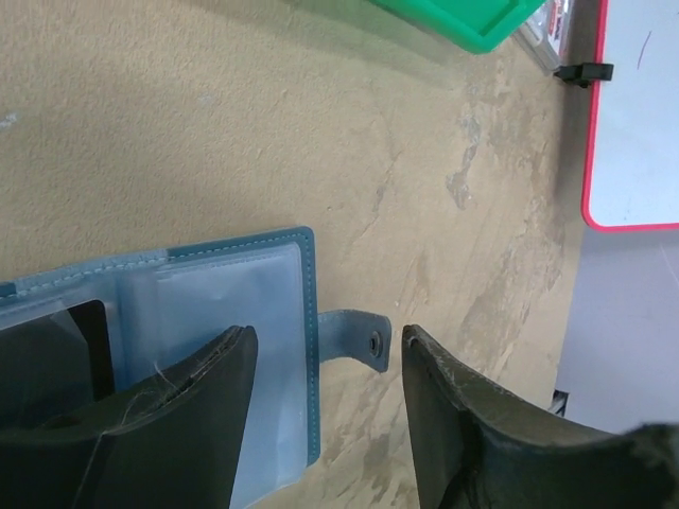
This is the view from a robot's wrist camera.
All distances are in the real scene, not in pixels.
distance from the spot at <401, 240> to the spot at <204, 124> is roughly 5.1 inches
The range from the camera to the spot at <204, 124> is 5.8 inches.
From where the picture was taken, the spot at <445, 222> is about 11.0 inches away.
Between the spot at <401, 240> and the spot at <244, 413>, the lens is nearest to the spot at <244, 413>.
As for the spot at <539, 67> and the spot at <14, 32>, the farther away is the spot at <539, 67>.
